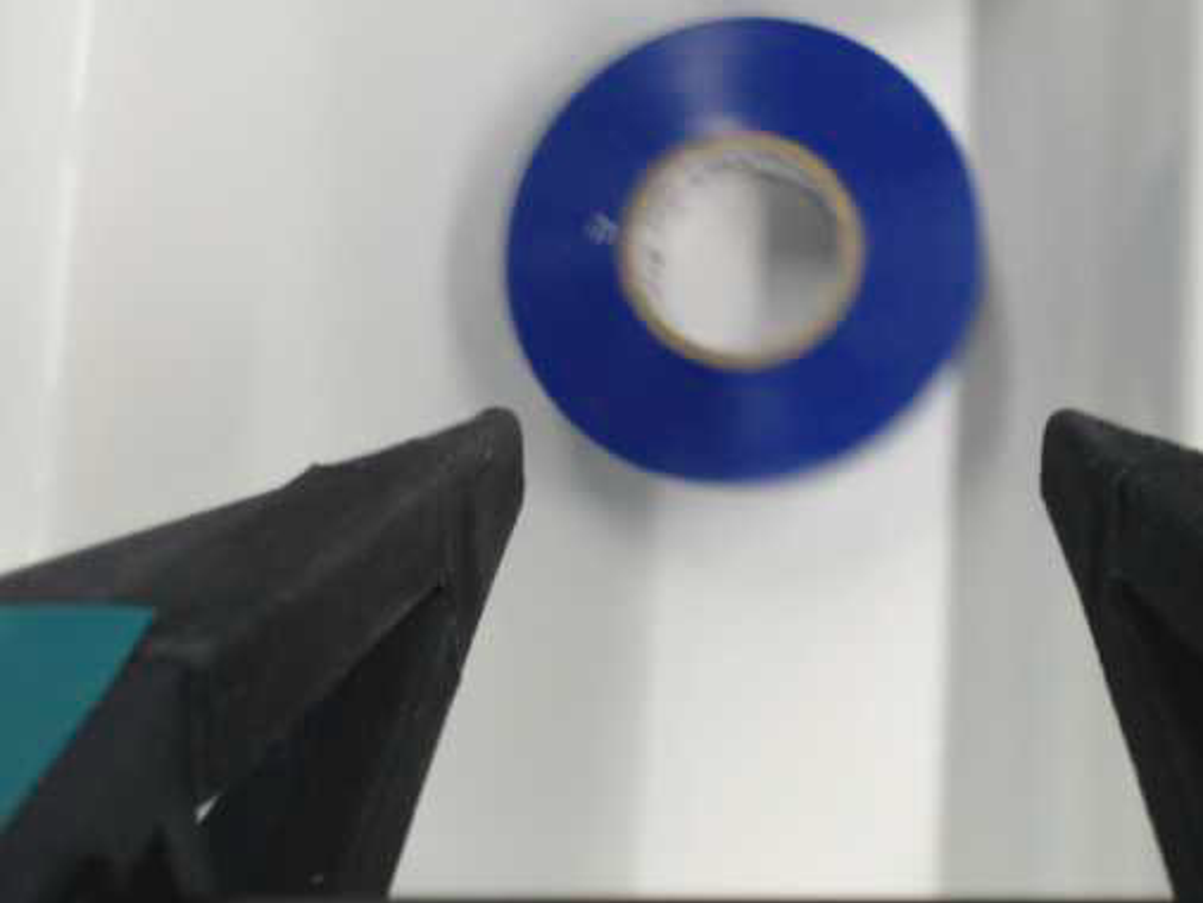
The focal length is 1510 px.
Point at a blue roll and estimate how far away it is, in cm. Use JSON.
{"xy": [678, 409], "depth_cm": 23.1}
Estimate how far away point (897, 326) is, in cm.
22.8
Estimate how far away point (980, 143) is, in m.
0.25
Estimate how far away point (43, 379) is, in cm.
26.5
